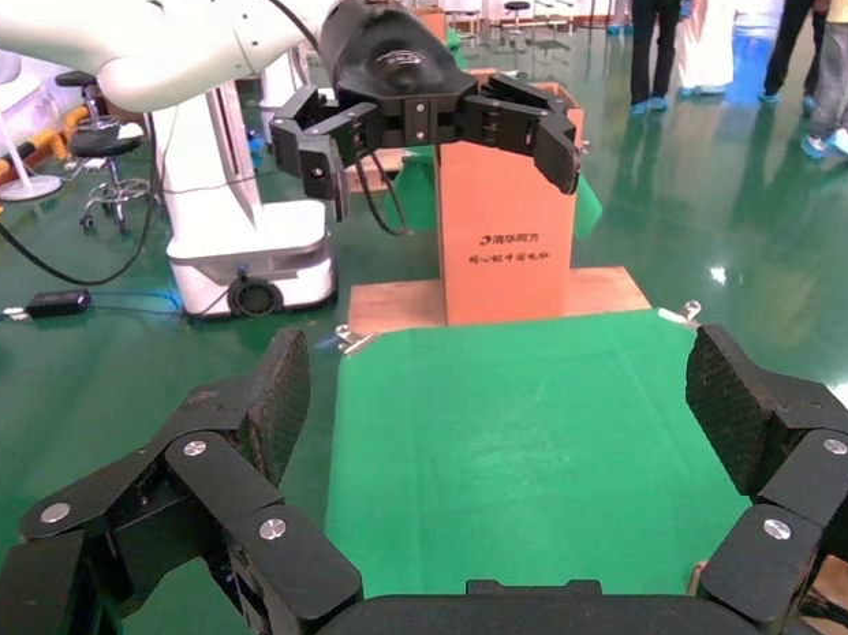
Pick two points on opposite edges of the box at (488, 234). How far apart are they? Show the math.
Actual size ≈ 42.2 cm
Edges: (440, 234), (571, 234)
Apparent size = 571 - 440 = 131 px
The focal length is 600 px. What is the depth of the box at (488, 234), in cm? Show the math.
Depth = focal length · actual size / apparent size = 600 · 42.2 / 131 = 193.3 cm
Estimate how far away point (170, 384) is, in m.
2.03
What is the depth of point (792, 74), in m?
4.46
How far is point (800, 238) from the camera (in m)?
2.58
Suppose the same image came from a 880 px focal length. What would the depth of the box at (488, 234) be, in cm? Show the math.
Depth = focal length · actual size / apparent size = 880 · 42.2 / 131 = 283.5 cm
